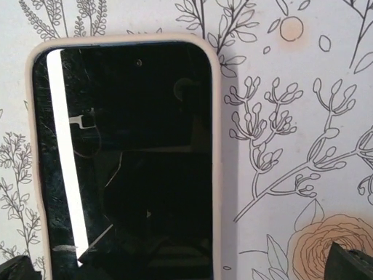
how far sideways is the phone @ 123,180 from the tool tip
left 2.7 cm
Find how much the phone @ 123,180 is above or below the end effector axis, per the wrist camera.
up 0.9 cm
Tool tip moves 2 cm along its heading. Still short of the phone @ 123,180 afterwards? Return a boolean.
true
